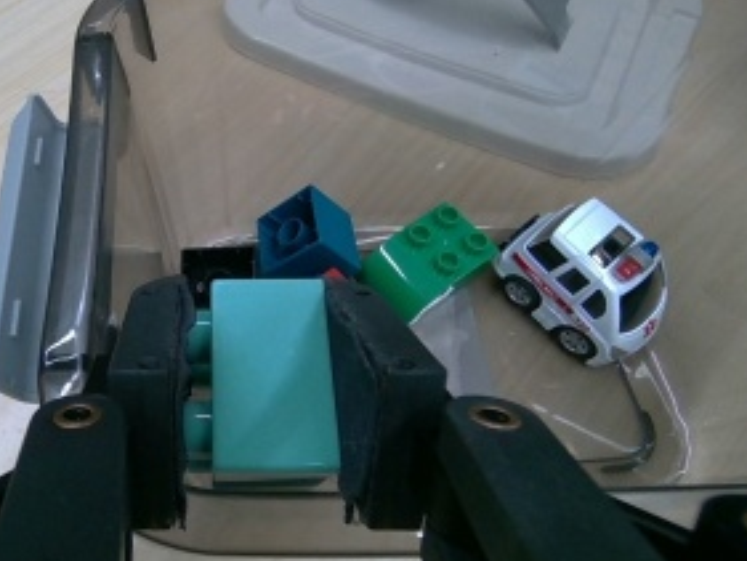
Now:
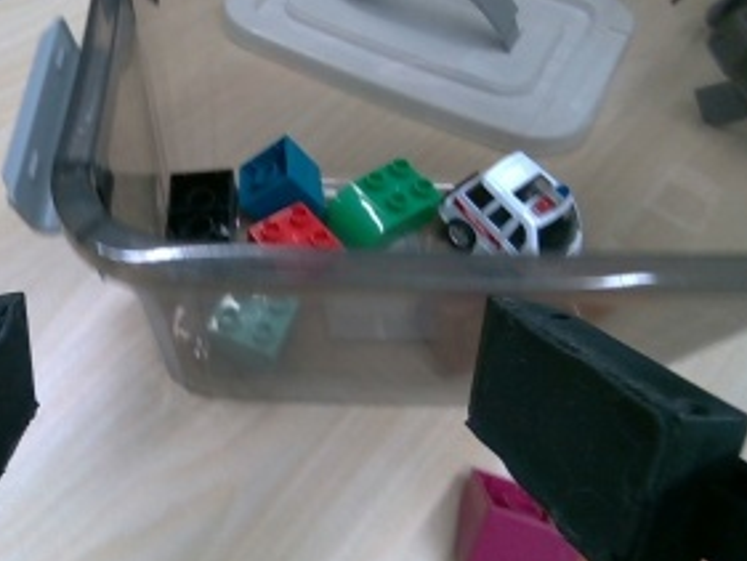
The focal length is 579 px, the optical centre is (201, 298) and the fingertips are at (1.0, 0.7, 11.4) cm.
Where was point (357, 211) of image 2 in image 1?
[399, 275]
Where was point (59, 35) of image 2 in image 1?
[36, 120]
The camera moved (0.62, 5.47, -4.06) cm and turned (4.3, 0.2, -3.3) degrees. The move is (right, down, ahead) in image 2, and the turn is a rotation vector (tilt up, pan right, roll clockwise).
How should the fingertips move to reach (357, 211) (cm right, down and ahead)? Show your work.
In image 1: (399, 275)
Lens distortion: small
Corrected for the turn = (399, 275) rotated by (-4.3, -0.2, 3.3) degrees = (397, 330)
Disparity in y = 330 - 211 = 119 px
Pixels from centre = 330 - 298 = 32 px
Depth = (focal length * move down - pixels from centre * move ahead) / disparity = (579 * 5.47 - 32 * (-4.06)) / 119 = (3167.13 - (-129.92)) / 119 = 3297.05 / 119 = 27.7 cm
Right of the camera = (x - centre x) * depth / focal length = (357 - 201) * 27.7 / 579 = 7.5 cm
Down from the camera = (y - centre y) * depth / focal length = (211 - 298) * 27.7 / 579 = -4.2 cm
Offset = (right, down, depth) - fingertips = (7.5, -4.2, 27.7) - (1.0, 0.7, 11.4) = (6.5, -4.9, 16.3) cm
Between the fingers? no
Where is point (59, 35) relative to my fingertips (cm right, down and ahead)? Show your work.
In image 1: (36, 120)
Lens distortion: small
Corrected for the turn = (36, 120) rotated by (-4.3, -0.2, 3.3) degrees = (46, 157)
Disparity in y = 157 - 35 = 122 px
Pixels from centre = 157 - 298 = -141 px
Depth = (focal length * move down - pixels from centre * move ahead) / disparity = (579 * 5.47 - (-141) * (-4.06)) / 122 = (3167.13 - 572.46) / 122 = 2594.67 / 122 = 21.3 cm
Right of the camera = (x - centre x) * depth / focal length = (59 - 201) * 21.3 / 579 = -5.2 cm
Down from the camera = (y - centre y) * depth / focal length = (35 - 298) * 21.3 / 579 = -9.7 cm
Offset = (right, down, depth) - fingertips = (-5.2, -9.7, 21.3) - (1.0, 0.7, 11.4) = (-6.2, -10.4, 9.9) cm
Between the fingers? no
